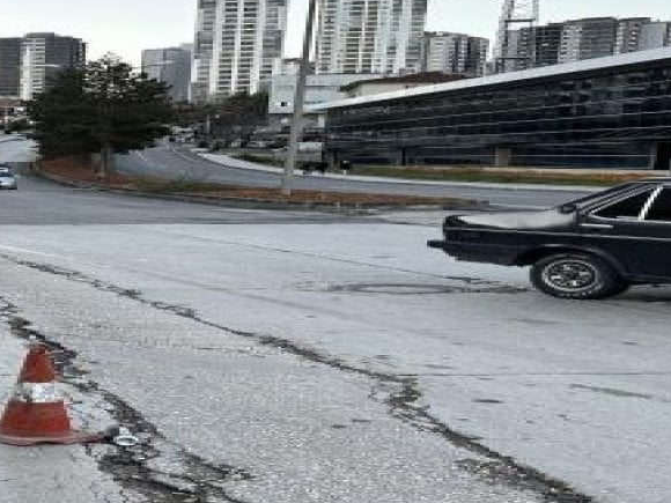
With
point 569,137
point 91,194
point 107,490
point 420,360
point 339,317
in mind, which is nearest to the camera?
point 107,490

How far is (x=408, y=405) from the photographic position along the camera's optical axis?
554 cm

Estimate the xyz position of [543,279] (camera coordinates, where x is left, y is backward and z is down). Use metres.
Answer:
(-2.19, -10.59, 0.30)

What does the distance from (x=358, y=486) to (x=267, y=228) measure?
56.5 ft

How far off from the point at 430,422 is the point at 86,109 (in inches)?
2106

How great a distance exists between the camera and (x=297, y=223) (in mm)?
22985

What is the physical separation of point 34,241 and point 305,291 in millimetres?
7666

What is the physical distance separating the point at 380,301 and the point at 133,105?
1926 inches

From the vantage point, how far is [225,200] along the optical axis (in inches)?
1259

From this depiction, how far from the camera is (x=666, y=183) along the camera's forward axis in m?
10.1

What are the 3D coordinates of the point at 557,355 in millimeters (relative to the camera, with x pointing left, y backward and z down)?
(-1606, -7254, 759)

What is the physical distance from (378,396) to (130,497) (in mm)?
2199

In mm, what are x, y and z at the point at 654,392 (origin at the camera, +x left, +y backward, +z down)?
(-1925, -6062, 857)

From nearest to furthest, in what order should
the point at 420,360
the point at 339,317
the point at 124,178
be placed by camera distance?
the point at 420,360, the point at 339,317, the point at 124,178

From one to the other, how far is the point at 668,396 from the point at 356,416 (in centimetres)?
202

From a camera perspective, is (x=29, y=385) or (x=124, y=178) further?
(x=124, y=178)

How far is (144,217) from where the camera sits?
23.9 m

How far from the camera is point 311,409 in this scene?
5.32 metres

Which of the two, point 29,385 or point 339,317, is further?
point 339,317

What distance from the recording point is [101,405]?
5259 mm

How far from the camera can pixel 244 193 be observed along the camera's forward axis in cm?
3306

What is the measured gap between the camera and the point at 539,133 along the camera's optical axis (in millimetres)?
79506

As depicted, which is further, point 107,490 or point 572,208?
point 572,208
